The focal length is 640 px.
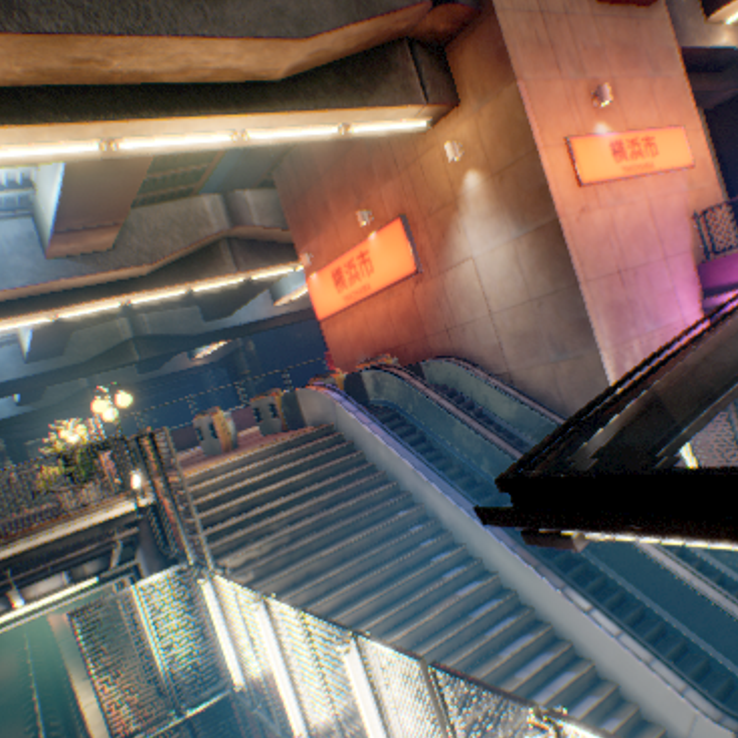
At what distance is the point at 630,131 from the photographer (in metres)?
15.0

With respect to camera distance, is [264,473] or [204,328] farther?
[204,328]

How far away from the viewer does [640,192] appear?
1499 cm

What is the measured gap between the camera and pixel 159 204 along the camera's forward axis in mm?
24284

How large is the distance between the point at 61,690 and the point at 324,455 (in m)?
20.4

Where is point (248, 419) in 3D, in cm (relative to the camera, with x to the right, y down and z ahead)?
(-539, 233, 3016)

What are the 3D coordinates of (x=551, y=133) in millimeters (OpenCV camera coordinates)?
(4036, -5121, 13801)

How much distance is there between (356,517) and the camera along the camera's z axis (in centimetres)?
1241

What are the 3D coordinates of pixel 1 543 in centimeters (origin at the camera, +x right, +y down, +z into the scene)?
(-662, 319, 1232)

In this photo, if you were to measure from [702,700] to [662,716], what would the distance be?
2.22 feet

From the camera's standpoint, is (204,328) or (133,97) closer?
(133,97)

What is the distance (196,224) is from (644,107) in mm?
16161

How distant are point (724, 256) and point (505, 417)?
21.5 feet

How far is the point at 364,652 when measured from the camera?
602cm

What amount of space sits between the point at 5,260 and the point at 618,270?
18778 millimetres

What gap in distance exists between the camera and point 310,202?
2231cm

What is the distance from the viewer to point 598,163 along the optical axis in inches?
561

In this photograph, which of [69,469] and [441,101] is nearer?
[69,469]

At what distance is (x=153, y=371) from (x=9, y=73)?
6267 centimetres

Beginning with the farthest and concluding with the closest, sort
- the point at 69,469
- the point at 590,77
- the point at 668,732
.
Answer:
the point at 590,77 > the point at 69,469 > the point at 668,732

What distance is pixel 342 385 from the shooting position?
19015 mm

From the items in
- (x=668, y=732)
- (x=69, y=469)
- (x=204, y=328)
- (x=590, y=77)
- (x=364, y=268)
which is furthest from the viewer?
(x=204, y=328)

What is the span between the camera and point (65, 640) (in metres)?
29.0
